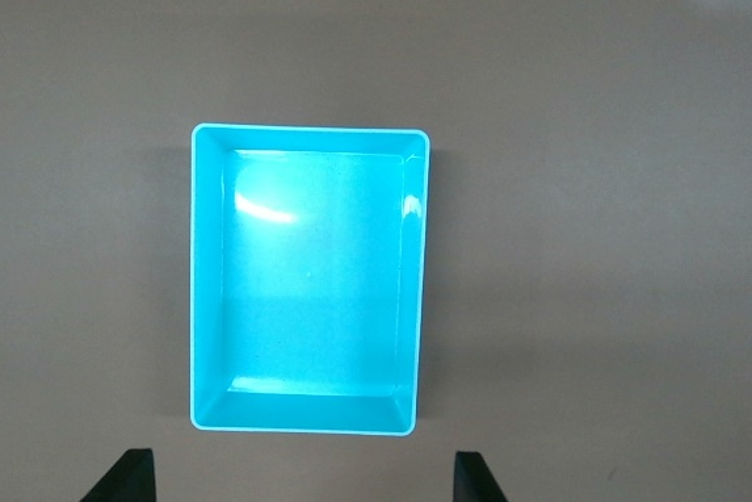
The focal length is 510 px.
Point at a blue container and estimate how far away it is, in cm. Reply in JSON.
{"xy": [310, 216], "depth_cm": 62.0}
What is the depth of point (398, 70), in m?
0.603
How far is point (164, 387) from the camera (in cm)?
64.1
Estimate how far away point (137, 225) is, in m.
0.619
